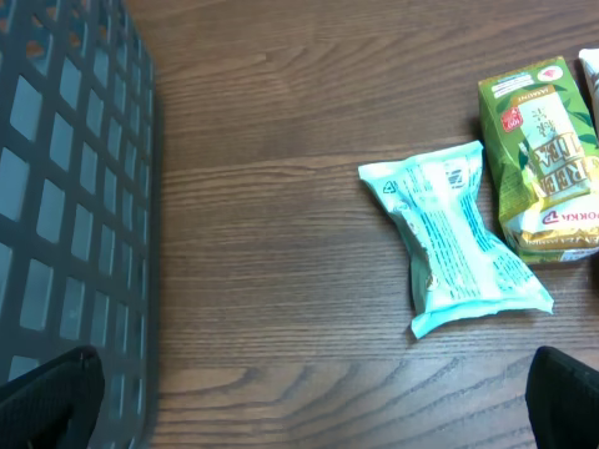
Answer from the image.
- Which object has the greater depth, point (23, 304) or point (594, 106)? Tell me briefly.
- Point (594, 106) sits farther back.
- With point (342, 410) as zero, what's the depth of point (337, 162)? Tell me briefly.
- Around 0.073 m, I think.
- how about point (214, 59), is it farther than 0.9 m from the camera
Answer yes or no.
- no
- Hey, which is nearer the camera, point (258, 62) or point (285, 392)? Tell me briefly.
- Point (285, 392), by the look of it.
